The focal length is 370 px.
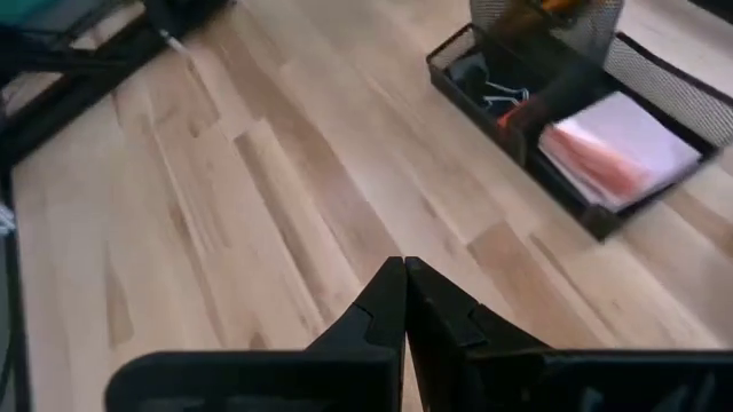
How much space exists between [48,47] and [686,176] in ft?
2.27

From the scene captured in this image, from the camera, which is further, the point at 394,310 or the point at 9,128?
the point at 9,128

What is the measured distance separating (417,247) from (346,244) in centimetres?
6.4

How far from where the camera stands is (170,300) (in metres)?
0.37

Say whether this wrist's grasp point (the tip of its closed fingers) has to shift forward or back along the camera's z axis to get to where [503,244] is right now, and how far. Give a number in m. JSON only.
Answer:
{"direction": "forward", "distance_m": 0.178}

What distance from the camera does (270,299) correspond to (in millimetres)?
333

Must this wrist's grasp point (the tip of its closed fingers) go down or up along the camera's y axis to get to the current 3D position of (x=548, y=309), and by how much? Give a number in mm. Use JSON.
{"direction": "down", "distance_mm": 55}

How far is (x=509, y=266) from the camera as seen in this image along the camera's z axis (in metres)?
0.28

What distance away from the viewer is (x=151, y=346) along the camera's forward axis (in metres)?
0.35

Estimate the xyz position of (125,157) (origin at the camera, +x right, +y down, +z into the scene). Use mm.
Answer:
(-311, -62, 461)

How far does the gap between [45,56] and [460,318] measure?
23.97 inches

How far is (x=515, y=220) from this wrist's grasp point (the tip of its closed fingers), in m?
0.21

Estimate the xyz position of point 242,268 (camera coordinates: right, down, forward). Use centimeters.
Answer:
(-12.5, 5.9, 35.4)

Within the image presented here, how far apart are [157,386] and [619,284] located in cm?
29.3

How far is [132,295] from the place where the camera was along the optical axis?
15.09 inches

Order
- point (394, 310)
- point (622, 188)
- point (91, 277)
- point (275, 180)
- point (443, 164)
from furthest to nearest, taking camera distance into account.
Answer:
point (91, 277), point (275, 180), point (443, 164), point (622, 188), point (394, 310)

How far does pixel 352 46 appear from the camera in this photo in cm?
40.6

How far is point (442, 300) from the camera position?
0.245 ft

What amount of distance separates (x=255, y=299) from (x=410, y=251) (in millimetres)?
149

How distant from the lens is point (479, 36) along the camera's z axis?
1.063 ft

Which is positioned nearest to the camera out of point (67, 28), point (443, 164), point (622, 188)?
point (622, 188)

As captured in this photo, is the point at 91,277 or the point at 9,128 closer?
the point at 91,277

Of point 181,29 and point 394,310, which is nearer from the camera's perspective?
point 394,310

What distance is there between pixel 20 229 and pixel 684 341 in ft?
2.31

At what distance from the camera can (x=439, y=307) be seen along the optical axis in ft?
0.24

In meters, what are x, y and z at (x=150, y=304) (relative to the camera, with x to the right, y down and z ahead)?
(-0.226, 0.100, 0.372)

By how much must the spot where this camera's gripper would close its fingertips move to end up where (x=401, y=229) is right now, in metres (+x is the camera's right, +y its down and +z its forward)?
(0.013, 0.001, 0.208)
